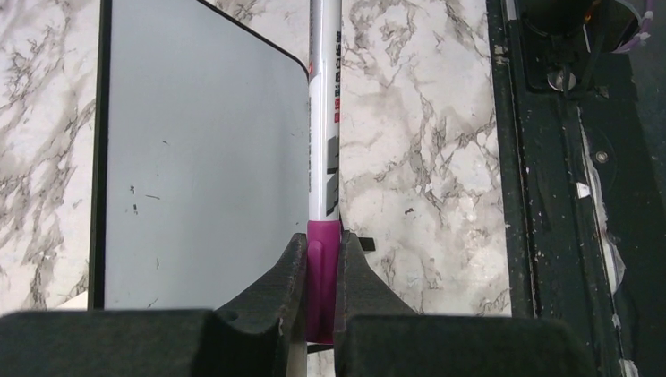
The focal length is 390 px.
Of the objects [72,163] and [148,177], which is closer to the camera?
[148,177]

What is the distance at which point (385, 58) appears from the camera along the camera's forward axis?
0.47 meters

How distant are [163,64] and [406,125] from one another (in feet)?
0.82

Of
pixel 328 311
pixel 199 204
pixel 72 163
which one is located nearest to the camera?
pixel 328 311

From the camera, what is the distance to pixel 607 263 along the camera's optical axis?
0.34m

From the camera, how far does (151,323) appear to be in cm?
3.4

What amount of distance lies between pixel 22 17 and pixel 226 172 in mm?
524

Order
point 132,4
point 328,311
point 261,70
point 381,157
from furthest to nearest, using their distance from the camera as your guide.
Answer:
point 381,157
point 261,70
point 132,4
point 328,311

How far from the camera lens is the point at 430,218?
381 mm

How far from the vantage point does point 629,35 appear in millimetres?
438

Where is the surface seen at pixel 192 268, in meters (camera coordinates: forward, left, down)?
(0.228, 0.082, 0.047)

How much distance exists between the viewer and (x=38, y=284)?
0.40 metres

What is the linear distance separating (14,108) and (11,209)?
0.14 meters

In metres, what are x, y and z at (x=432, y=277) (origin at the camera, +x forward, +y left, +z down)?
(0.358, -0.093, 0.083)

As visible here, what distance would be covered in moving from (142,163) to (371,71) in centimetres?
30.6

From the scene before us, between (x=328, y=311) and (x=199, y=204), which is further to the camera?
(x=199, y=204)

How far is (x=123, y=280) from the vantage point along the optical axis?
19.6 cm

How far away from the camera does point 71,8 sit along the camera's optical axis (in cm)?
56.7

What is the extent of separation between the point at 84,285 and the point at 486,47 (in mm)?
512

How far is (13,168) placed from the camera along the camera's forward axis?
46.2 cm

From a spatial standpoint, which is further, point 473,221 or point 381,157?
point 381,157

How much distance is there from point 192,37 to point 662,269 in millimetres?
452

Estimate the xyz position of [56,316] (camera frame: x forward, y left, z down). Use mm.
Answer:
(35, 24, 11)
